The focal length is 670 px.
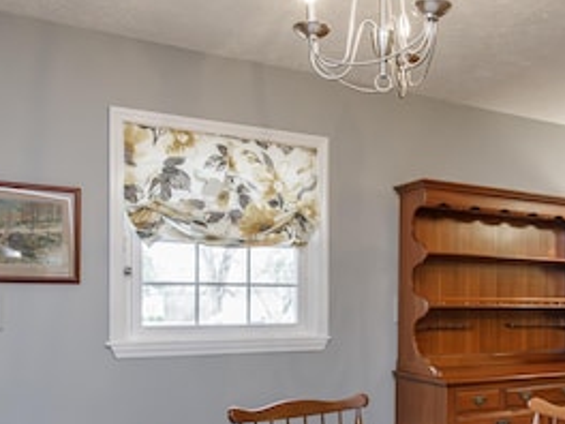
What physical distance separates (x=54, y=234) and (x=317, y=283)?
123 centimetres

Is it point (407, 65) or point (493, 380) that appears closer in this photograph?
point (407, 65)

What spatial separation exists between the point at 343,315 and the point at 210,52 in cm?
142

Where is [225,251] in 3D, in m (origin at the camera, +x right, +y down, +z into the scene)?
(-0.26, 0.20, 3.29)

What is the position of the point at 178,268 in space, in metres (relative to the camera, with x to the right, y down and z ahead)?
(-0.47, 0.28, 3.19)

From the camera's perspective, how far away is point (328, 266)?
3415mm

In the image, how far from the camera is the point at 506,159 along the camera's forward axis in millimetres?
4038

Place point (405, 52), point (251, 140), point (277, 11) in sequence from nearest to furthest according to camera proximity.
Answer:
point (405, 52) < point (277, 11) < point (251, 140)

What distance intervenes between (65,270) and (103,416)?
641mm

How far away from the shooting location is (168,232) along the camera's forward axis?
10.3 feet

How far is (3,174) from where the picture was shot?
2.91 metres

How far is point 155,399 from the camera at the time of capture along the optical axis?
9.86ft

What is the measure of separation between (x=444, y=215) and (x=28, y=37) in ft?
7.20

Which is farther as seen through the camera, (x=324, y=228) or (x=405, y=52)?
(x=324, y=228)

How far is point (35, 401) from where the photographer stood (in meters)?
2.83

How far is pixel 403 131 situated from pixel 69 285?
1900 mm

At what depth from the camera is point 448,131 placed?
152 inches

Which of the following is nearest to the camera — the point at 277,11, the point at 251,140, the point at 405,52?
the point at 405,52

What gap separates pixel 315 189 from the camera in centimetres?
344

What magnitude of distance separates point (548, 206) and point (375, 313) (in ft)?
4.21

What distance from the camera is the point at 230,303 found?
3258mm

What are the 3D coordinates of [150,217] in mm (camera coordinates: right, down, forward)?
(-564, 39, 3084)
